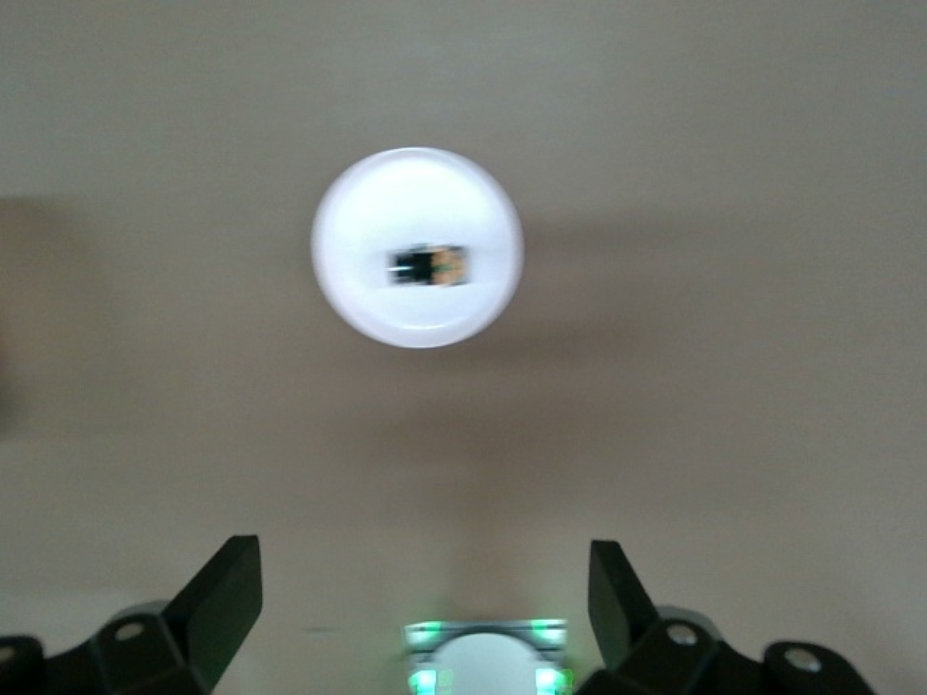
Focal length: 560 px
If I'm looking through this camera, how far away is the switch in inches? Return JSON. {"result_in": 19.7}
